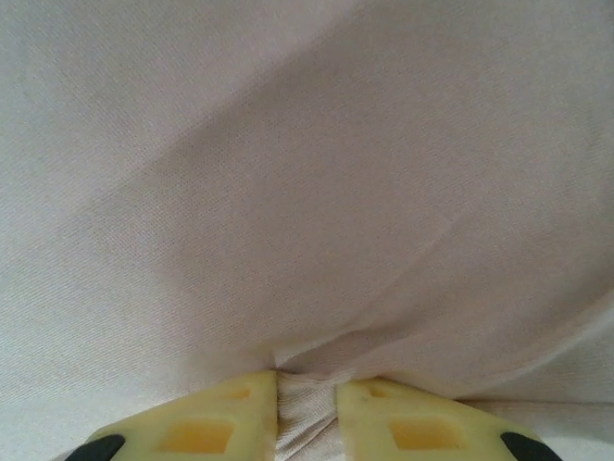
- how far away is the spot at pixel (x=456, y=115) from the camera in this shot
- 6.5 cm
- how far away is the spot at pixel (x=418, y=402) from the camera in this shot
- 7.3 cm
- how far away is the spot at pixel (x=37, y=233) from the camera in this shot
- 8.4 cm
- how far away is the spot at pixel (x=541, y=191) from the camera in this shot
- 6.8 cm
